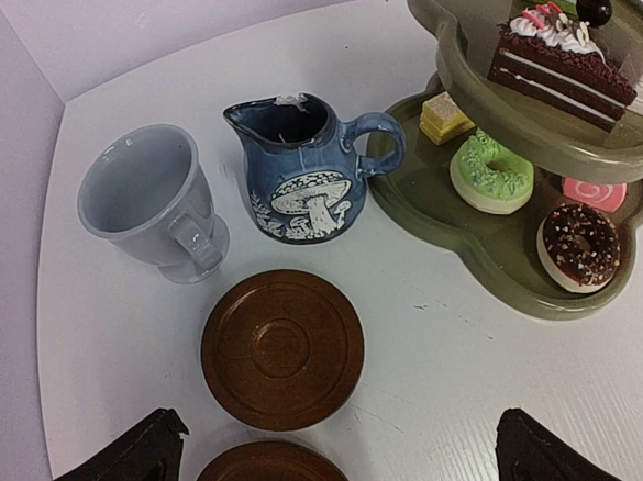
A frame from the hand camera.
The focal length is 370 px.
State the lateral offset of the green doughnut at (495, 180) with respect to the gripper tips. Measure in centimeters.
Should be 11.2 centimeters right.

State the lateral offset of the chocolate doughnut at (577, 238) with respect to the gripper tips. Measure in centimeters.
Should be 16.8 centimeters right.

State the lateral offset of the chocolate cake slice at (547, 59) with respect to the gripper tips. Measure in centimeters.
Should be 9.5 centimeters right.

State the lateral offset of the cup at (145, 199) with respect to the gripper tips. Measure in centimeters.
Should be 13.9 centimeters left.

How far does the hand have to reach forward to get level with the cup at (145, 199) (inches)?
I'd say 6.6 inches.

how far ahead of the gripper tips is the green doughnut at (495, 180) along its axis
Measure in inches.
About 7.5 inches, forward only.

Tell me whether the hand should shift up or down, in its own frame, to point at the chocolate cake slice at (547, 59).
Shift up.

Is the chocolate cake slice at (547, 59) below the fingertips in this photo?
No.

